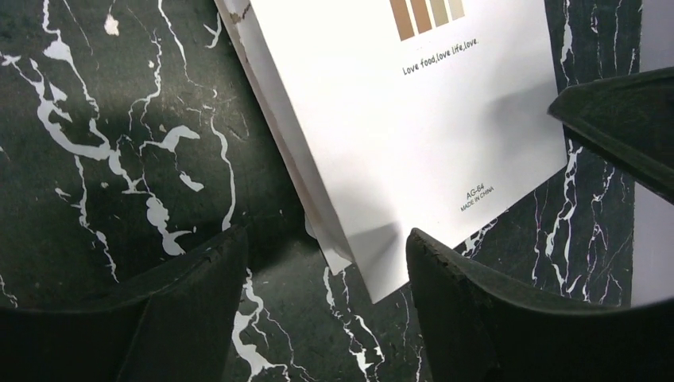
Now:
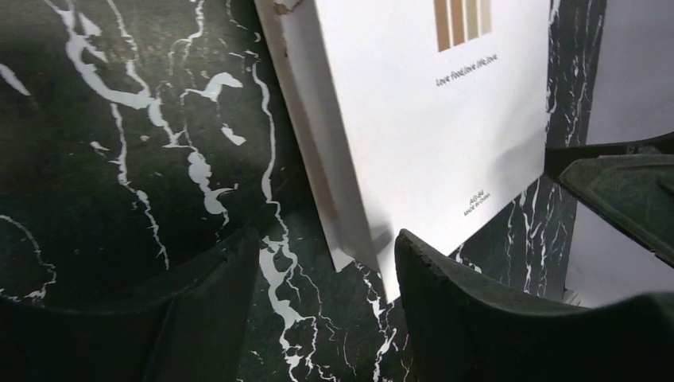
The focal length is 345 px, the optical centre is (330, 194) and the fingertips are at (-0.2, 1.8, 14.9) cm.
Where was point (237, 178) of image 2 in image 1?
[195, 222]
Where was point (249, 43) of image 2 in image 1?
[206, 99]
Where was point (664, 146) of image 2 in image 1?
out of view
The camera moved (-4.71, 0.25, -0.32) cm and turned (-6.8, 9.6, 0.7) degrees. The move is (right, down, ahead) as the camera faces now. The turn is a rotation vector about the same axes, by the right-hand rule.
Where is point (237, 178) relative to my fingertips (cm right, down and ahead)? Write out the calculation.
Same point in image 1: (195, 222)
Lens distortion: small
Without the rotation = (195, 222) rotated by (6.8, -9.6, -0.7) degrees = (124, 184)
Parallax in x = 124 - 237 = -113 px
Pixels from centre = 124 - 330 = -206 px
Depth = (focal length * move right - pixels from centre * move ahead) / parallax = (345 * (-4.71) - (-206) * (-0.32)) / (-113) = (-1624.95 - 65.92) / (-113) = -1690.87 / (-113) = 15.0 cm
Right of the camera = (x - centre x) * depth / focal length = (237 - 330) * 15.0 / 345 = -4.0 cm
Down from the camera = (y - centre y) * depth / focal length = (178 - 194) * 15.0 / 345 = -0.7 cm
Offset = (right, down, depth) - fingertips = (-4.0, -0.7, 15.0) - (-0.2, 1.8, 14.9) = (-3.8, -2.5, 0.1) cm
Between the fingers? no
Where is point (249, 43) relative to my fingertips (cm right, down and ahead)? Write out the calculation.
Same point in image 1: (206, 99)
Lens distortion: small
Without the rotation = (206, 99) rotated by (6.8, -9.6, -0.7) degrees = (127, 45)
Parallax in x = 127 - 249 = -122 px
Pixels from centre = 127 - 330 = -203 px
Depth = (focal length * move right - pixels from centre * move ahead) / parallax = (345 * (-4.71) - (-203) * (-0.32)) / (-122) = (-1624.95 - 64.96) / (-122) = -1689.91 / (-122) = 13.9 cm
Right of the camera = (x - centre x) * depth / focal length = (249 - 330) * 13.9 / 345 = -3.3 cm
Down from the camera = (y - centre y) * depth / focal length = (43 - 194) * 13.9 / 345 = -6.1 cm
Offset = (right, down, depth) - fingertips = (-3.3, -6.1, 13.9) - (-0.2, 1.8, 14.9) = (-3.1, -7.9, -1.0) cm
Between the fingers? no
